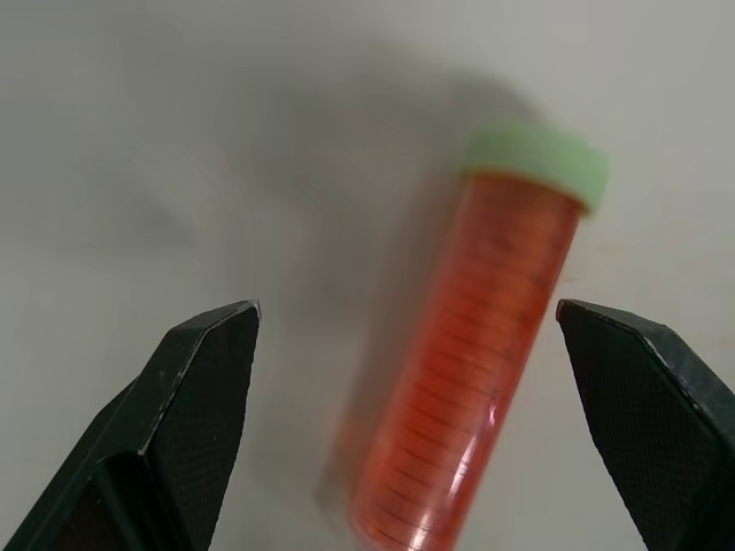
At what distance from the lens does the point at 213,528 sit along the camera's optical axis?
2.79 inches

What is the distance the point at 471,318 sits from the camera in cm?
11.1

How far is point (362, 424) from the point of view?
0.12 m

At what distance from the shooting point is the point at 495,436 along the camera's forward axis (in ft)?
0.37

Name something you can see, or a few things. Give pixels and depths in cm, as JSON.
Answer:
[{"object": "pale green screw cap", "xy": [538, 161], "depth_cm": 10.7}]

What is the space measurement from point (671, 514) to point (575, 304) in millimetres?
40

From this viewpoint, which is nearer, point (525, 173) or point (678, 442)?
point (678, 442)

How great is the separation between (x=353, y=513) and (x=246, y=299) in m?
0.06

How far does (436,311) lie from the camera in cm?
11.6

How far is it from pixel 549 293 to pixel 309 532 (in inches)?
3.44

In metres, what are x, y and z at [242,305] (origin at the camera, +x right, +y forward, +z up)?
(-0.024, 0.090, -0.005)

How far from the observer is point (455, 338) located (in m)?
0.11

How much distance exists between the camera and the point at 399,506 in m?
0.11

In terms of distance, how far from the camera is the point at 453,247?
117 mm

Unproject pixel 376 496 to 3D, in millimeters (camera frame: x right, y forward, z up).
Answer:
(3, 113, -55)

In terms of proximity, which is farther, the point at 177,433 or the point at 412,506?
the point at 412,506

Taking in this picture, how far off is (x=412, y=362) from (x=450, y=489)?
32 millimetres
